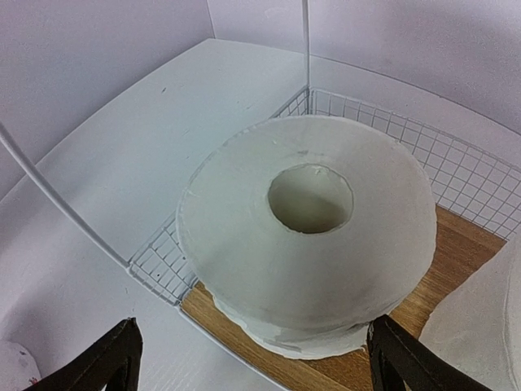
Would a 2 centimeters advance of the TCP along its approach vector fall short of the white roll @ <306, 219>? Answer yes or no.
Yes
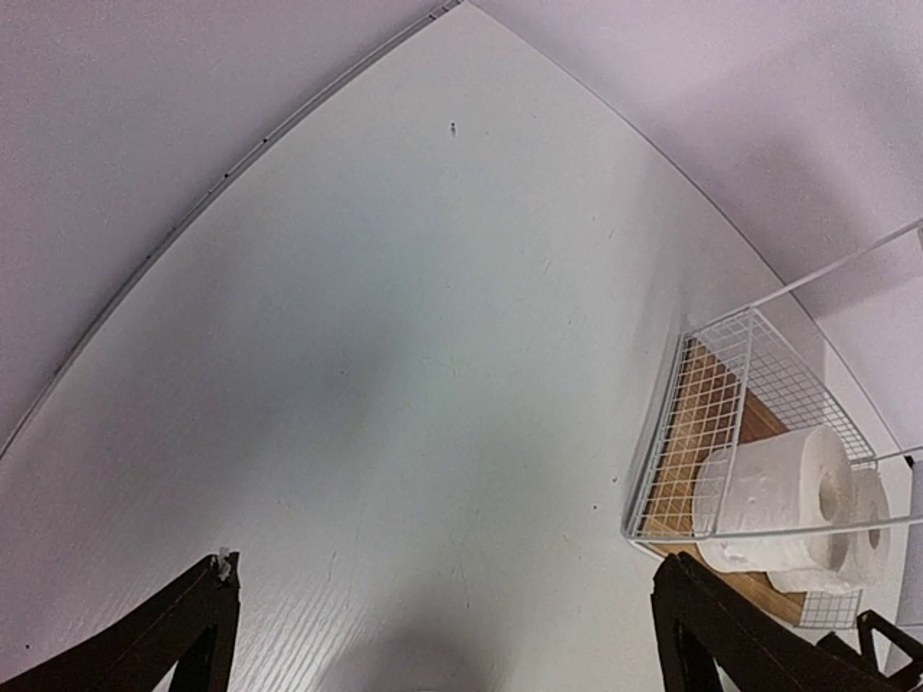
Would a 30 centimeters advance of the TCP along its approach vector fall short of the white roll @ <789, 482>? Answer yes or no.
No
